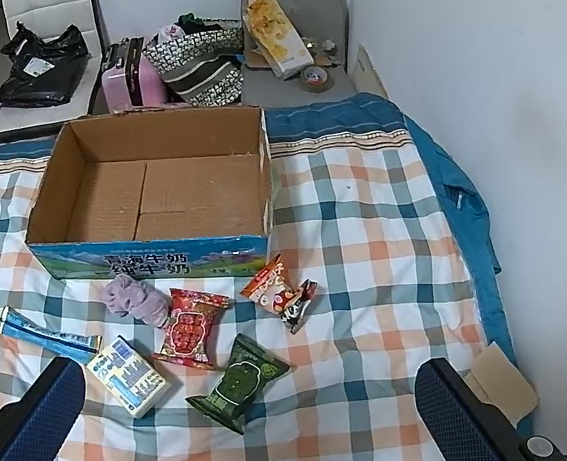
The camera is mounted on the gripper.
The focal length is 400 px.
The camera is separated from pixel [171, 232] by 58.3cm.
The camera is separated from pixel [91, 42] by 159.6cm.
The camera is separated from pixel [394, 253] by 60.2cm.
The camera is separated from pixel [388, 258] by 59.7cm.
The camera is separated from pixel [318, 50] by 153.5cm.
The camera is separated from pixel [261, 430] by 44.8cm.
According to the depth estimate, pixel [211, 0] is 151.4cm from the camera.
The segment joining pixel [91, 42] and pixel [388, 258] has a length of 173.9cm.
